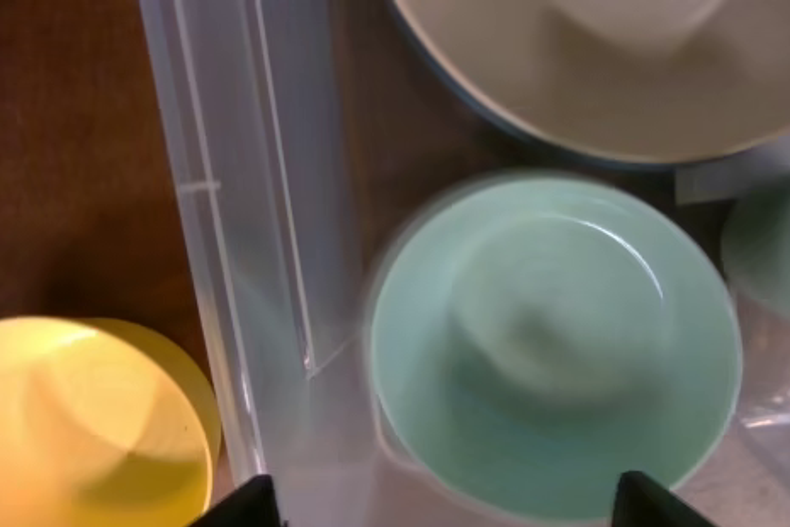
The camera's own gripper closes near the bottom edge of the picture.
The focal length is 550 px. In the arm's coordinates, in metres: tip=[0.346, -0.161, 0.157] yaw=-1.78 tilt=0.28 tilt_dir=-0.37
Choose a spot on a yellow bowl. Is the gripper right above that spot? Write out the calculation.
Yellow bowl: at (65, 425)
Spot straight below the gripper: (438, 340)
Offset right in the picture: about -0.174 m
Offset up in the picture: about -0.051 m
Picture right, in the arm's axes = (cos(yaw), sin(yaw)) = (cos(-1.78), sin(-1.78)) = (-0.208, -0.978)
Picture up, in the arm's axes = (-sin(yaw), cos(yaw)) = (0.978, -0.208)
Move = offset right * picture right + offset up * picture up = -0.174 * (-0.208, -0.978) + (-0.051) * (0.978, -0.208) = (-0.014, 0.181) m
New position = tip + move = (0.346, -0.161) + (-0.014, 0.181) = (0.332, 0.020) m
Distance to move = sqrt((-0.014)^2 + 0.181^2) = 0.182 m
Lined up (within 0.02 m)? 0.182 >= 0.02, so no
